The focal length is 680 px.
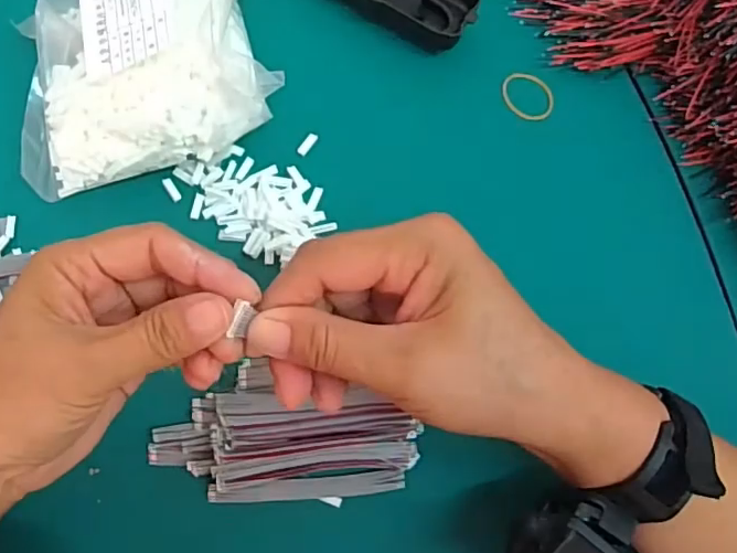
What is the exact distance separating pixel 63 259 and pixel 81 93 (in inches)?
4.97

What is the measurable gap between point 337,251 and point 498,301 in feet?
0.189

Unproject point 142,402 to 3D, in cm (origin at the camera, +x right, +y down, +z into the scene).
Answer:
(-10.1, 6.0, 29.6)

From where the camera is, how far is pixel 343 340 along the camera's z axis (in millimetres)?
224

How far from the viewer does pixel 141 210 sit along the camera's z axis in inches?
13.05

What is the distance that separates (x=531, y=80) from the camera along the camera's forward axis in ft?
1.303

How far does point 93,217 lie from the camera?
1.067ft

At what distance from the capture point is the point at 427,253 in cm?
22.6

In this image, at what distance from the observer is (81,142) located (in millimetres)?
311

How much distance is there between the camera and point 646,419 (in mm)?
245

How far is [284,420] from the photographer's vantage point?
287 millimetres

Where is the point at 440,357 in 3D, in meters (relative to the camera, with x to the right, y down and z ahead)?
(0.024, 0.026, 0.222)

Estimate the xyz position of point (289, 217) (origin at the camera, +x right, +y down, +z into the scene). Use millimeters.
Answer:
(-40, -29, 338)

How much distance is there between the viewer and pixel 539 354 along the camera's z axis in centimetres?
22.9
